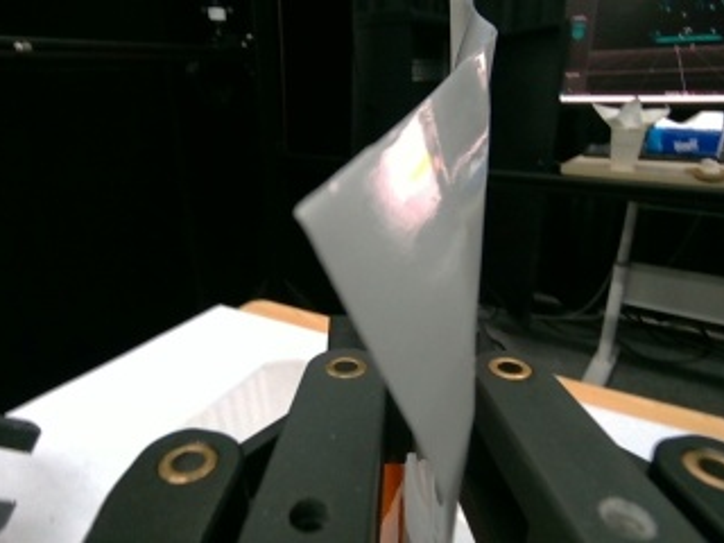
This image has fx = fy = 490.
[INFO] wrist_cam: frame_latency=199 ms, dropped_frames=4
Question: does point (566,141) sit further than 1 m away from the lens
(yes/no)
Answer: yes

Question: Distance of point (587,295) from the lens? (Unit: m)
Answer: 2.02 m

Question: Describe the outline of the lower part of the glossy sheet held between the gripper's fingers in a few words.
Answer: Tapering to a narrow point

Question: Which is nearer in depth, the tissue box near (688,134) or point (397,59)?
Answer: the tissue box near (688,134)

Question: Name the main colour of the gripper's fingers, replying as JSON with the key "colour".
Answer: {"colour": "black"}

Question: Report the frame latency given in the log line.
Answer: The frame latency is 199 ms.

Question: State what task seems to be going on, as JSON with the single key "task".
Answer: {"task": "gripping and handling a thin, flexible sheet above a table"}

